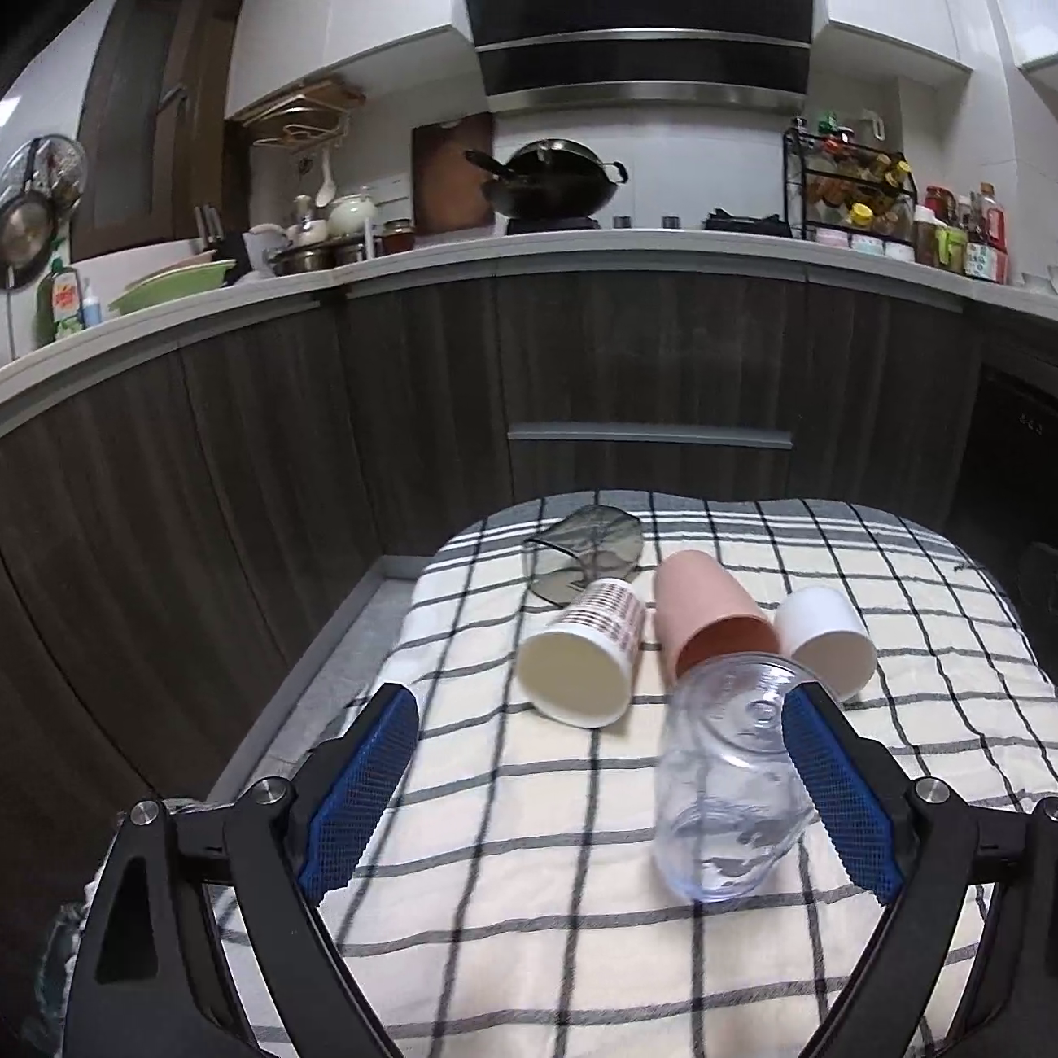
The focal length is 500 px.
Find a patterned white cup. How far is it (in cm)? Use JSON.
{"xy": [586, 664], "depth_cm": 28.8}
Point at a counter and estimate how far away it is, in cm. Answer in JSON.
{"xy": [606, 245], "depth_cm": 78.9}
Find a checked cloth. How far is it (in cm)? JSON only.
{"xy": [525, 815], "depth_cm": 25.2}
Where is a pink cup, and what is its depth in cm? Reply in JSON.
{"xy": [708, 615], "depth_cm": 29.7}
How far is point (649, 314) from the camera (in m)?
0.87
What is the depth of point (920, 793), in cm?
6.6
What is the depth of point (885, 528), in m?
0.52
